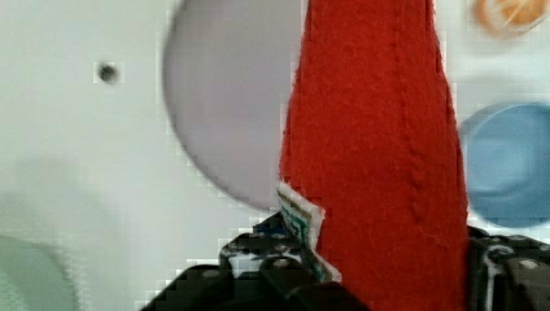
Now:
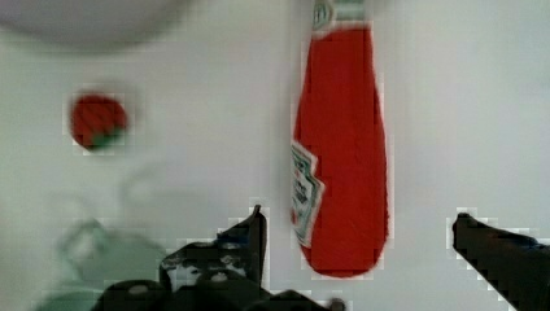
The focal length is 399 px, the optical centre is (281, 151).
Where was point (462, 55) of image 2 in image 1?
out of view
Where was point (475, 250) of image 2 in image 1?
moved
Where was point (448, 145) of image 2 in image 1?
out of view
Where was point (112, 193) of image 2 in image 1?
out of view
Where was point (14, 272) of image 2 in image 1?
out of view
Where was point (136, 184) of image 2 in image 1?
out of view
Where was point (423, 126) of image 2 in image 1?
out of view
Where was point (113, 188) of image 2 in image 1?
out of view
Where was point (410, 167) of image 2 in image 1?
out of view
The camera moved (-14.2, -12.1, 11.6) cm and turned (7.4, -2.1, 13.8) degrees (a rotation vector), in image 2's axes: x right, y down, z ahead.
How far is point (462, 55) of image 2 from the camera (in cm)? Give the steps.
Same point in image 1: out of view, so can't triangulate
Estimated depth ≈ 27.4 cm
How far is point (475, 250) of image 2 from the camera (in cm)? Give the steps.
Same point in image 1: it moved, so can't triangulate
Estimated depth ≈ 14.3 cm
